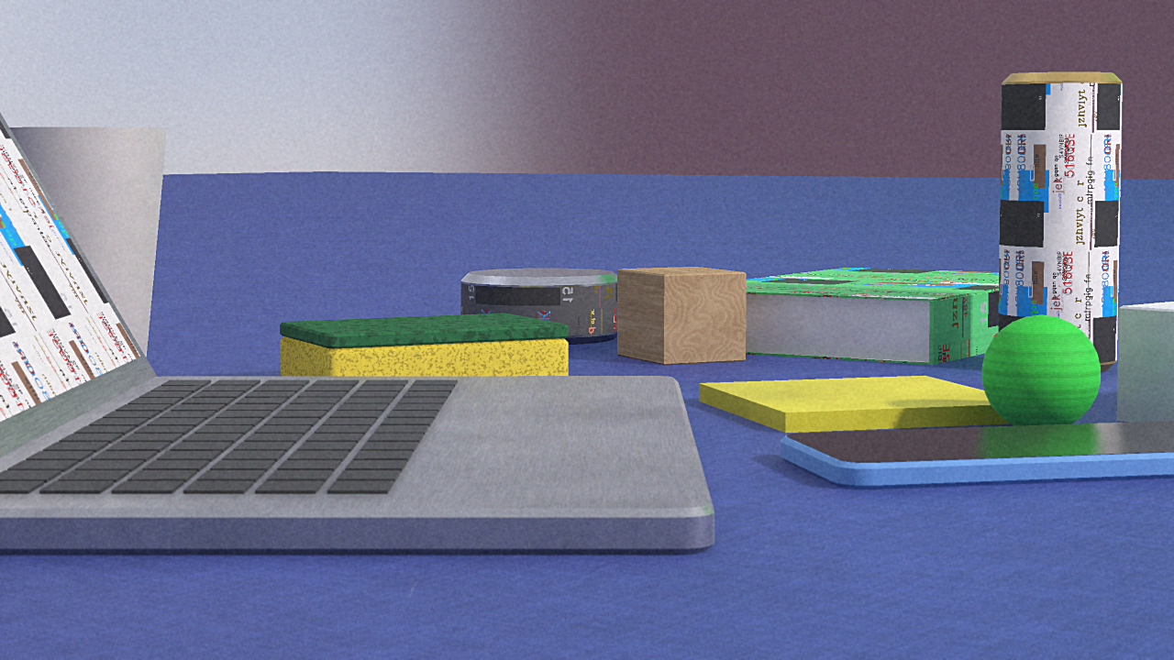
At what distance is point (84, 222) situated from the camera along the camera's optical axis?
0.924m

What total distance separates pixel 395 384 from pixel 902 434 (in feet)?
0.677

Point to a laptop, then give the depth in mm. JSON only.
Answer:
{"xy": [307, 441], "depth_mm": 666}

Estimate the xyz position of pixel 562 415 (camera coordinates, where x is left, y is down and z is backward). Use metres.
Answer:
(0.008, 0.029, -0.732)

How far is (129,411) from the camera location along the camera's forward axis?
73.9cm

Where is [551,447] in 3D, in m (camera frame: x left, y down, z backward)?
(0.011, 0.036, -0.656)

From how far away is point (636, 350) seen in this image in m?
1.034

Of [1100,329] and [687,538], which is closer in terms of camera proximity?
[687,538]

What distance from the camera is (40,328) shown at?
74.4 cm

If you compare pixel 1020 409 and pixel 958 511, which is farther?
pixel 1020 409

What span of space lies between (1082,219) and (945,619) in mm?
514

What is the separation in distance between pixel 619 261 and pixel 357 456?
1237 millimetres

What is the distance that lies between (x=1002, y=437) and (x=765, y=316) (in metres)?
0.357

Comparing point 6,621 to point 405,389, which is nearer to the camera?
point 6,621

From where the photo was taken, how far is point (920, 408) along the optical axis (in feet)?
2.589

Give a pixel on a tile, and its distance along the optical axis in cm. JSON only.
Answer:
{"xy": [853, 403], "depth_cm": 80.1}

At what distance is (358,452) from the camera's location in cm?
64.0

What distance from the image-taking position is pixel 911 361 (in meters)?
1.013

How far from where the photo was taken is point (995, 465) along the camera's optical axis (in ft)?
2.153
